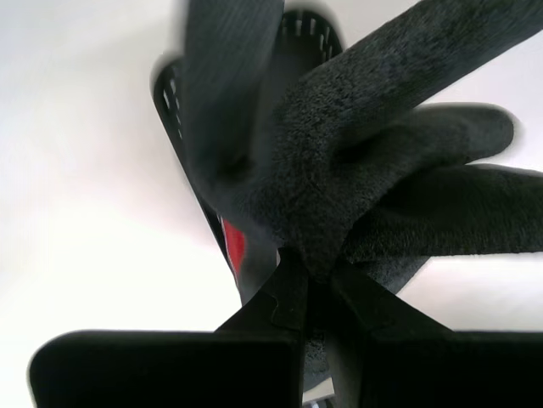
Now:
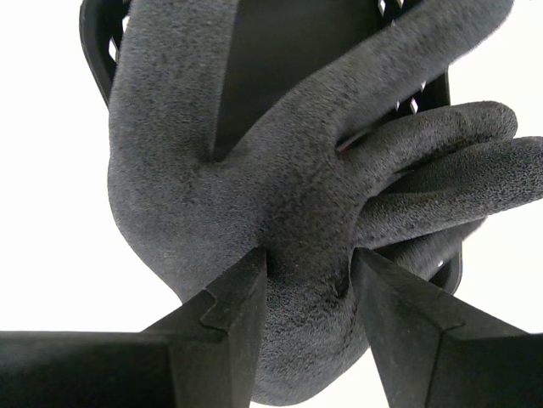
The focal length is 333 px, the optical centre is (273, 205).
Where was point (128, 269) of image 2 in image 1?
[170, 261]
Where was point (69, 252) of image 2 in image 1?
[126, 252]
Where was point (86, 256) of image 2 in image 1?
[138, 253]
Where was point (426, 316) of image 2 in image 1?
on the gripper
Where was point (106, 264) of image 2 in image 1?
[154, 259]
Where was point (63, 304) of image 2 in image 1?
[120, 295]
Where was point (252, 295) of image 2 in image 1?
on the gripper
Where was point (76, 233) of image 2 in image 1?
[132, 235]
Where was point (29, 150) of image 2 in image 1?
[100, 176]
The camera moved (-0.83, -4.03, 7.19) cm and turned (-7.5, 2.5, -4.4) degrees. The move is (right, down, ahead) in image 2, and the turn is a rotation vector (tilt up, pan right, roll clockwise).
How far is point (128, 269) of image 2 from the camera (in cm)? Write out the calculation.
Same point in image 1: (170, 261)
Lens distortion: small
With the camera's turn undone = (170, 261) rotated by (7.5, -2.5, 4.4) degrees = (153, 209)
Parallax in y = 209 - 269 = -60 px
Pixels from centre = 209 - 205 = 4 px
Depth = (focal length * move down - pixels from centre * move ahead) / parallax = (333 * (-4.03) - 4 * 7.19) / (-60) = (-1341.99 - 28.76) / (-60) = -1370.75 / (-60) = 22.8 cm
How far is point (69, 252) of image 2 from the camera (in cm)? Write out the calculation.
Same point in image 1: (126, 252)
Lens distortion: small
With the camera's turn undone = (126, 252) rotated by (7.5, -2.5, 4.4) degrees = (108, 197)
Parallax in y = 197 - 252 = -55 px
Pixels from centre = 197 - 205 = -8 px
Depth = (focal length * move down - pixels from centre * move ahead) / parallax = (333 * (-4.03) - (-8) * 7.19) / (-55) = (-1341.99 - (-57.52)) / (-55) = -1284.47 / (-55) = 23.4 cm
